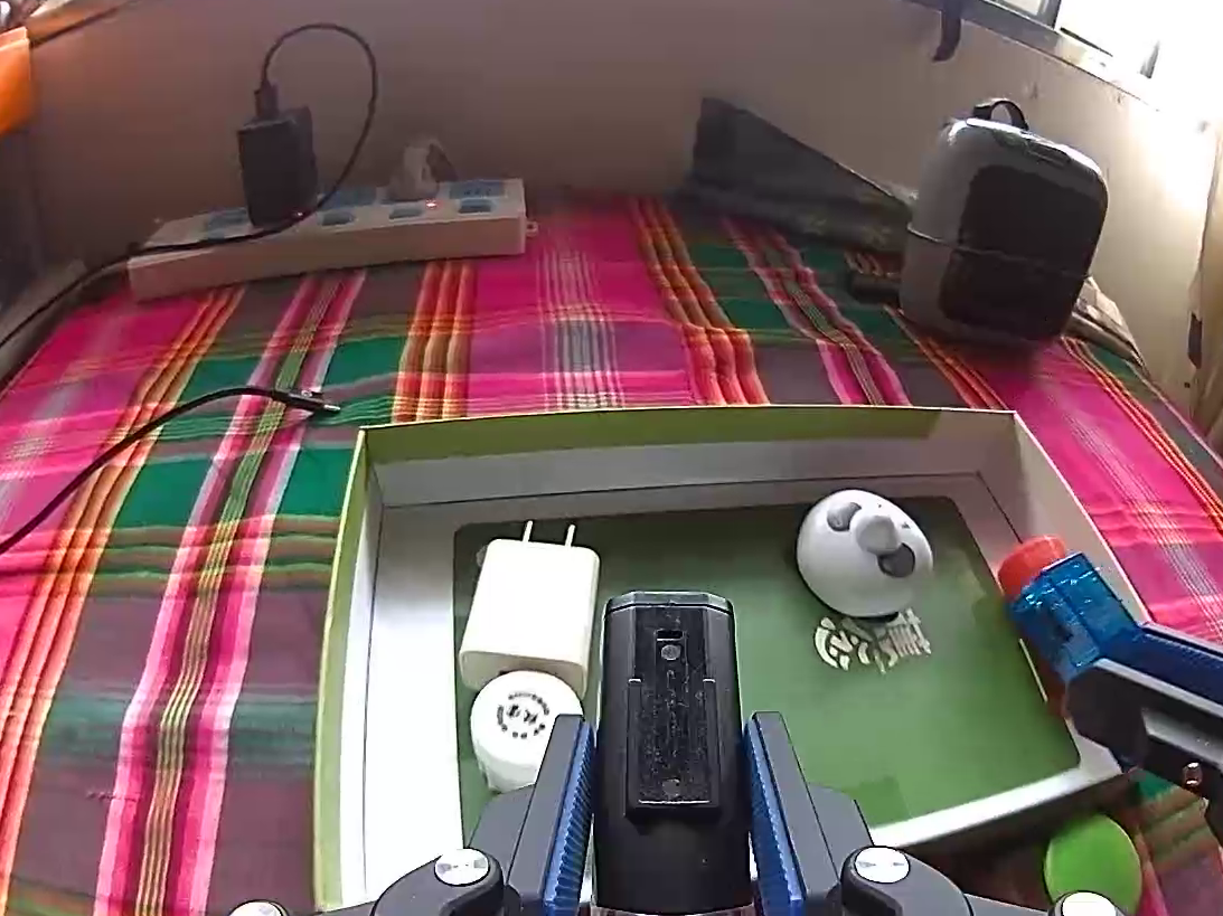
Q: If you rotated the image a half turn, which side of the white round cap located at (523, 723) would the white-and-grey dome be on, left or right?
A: left
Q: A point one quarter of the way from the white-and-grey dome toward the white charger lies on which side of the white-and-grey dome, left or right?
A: left
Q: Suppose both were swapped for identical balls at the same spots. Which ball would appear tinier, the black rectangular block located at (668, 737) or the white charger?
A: the white charger
